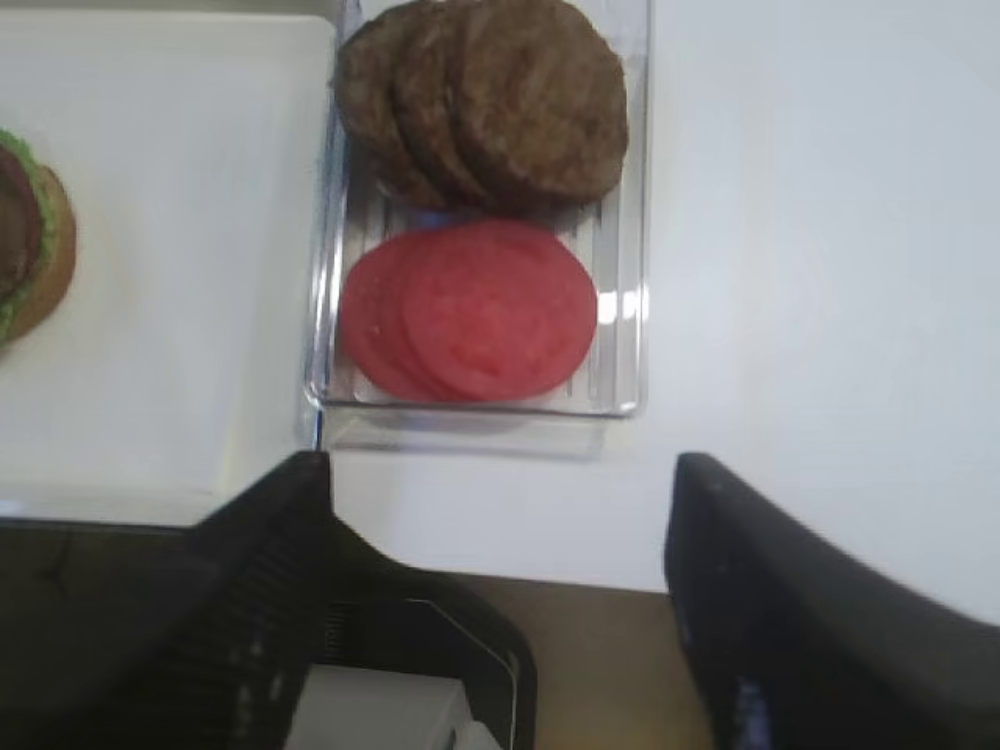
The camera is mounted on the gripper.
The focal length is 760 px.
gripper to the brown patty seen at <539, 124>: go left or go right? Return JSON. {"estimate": "right"}
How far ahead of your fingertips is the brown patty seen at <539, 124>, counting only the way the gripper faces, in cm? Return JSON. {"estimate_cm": 23.0}
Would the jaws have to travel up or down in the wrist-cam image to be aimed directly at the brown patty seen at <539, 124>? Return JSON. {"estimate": "up"}
